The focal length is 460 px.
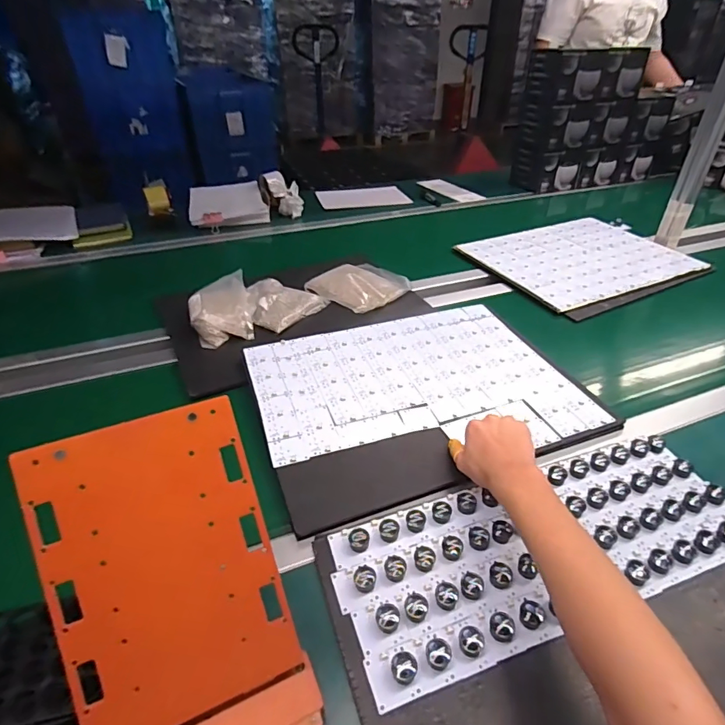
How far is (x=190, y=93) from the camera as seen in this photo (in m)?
2.086

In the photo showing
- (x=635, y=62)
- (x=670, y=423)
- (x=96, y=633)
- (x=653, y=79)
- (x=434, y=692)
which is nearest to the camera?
(x=96, y=633)

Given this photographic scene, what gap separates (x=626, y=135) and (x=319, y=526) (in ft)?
5.336

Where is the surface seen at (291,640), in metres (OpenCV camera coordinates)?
(-0.059, 0.234, 0.383)

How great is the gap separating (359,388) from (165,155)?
2.016 meters

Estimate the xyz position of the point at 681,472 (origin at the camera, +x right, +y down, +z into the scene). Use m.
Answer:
(0.407, 0.140, 0.578)

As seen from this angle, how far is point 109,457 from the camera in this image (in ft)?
1.177

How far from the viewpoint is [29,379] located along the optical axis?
76.1cm

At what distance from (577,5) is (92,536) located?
7.050 feet

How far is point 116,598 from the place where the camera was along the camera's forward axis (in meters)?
0.346

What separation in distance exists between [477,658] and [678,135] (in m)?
1.828

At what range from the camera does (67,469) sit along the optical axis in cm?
34.9

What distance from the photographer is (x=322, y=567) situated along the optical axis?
0.488 m

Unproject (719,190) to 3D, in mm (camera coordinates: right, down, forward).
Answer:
(1188, -573, 1516)

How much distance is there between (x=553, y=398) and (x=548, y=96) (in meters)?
1.121

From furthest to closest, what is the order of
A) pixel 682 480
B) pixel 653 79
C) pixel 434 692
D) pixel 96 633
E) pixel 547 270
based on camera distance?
pixel 653 79
pixel 547 270
pixel 682 480
pixel 434 692
pixel 96 633

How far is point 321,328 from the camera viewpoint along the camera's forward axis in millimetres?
834

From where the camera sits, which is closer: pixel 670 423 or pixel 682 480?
pixel 682 480

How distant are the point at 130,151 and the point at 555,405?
89.07 inches

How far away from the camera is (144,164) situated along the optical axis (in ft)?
7.157

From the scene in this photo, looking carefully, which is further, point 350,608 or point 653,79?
point 653,79

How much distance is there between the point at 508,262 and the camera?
1063mm

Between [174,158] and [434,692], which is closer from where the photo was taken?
[434,692]
